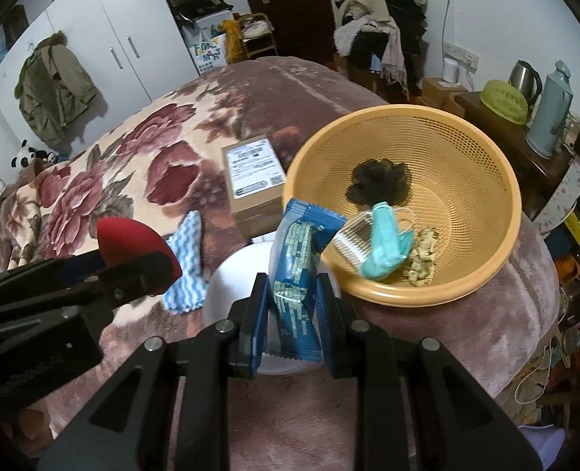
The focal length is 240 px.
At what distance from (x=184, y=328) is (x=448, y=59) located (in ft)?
5.61

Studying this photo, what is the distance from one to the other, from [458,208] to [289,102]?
472 mm

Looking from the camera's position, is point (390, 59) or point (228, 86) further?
point (390, 59)

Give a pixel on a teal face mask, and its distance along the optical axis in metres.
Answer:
(384,245), 0.210 metres

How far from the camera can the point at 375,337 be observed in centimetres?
7.1

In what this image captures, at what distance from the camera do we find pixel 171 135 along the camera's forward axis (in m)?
0.61

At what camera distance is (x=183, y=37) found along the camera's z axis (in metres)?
1.05

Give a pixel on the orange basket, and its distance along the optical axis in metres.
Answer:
[480,272], 0.146 metres

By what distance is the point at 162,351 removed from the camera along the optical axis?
63 millimetres

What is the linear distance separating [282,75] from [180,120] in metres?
0.38

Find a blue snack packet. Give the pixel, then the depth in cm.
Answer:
(298, 257), 10.5 cm

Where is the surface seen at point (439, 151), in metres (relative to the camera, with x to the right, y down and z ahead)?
(0.217, -0.119, 0.276)

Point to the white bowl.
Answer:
(231,280)

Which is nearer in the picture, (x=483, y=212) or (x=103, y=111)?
(x=483, y=212)

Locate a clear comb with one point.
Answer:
[351,238]

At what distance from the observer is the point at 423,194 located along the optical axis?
12.18 inches

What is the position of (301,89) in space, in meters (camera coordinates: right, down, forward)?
(0.033, -0.406, 0.566)

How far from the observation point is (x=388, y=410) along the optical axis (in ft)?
0.14

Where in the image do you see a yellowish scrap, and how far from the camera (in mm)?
(423, 260), 237 mm

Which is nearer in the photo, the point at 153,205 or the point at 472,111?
the point at 153,205

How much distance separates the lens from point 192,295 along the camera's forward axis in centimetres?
29.8

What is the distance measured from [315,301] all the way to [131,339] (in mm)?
379

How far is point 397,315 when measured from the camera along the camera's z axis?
23.9 cm
